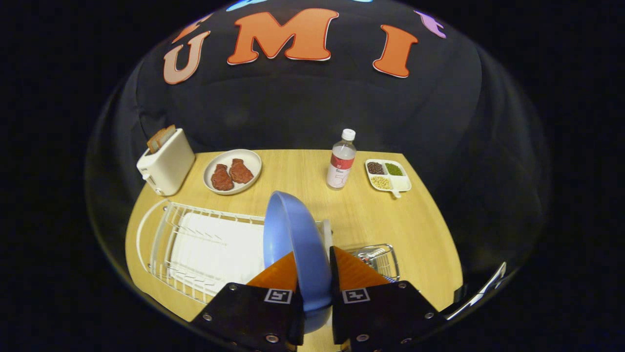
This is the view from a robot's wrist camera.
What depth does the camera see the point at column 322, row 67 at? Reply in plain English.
I'd estimate 14.9 inches.
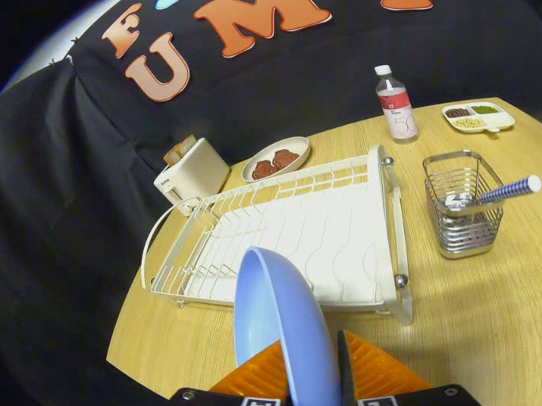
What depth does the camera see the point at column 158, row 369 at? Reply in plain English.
I'd estimate 12.2 inches.
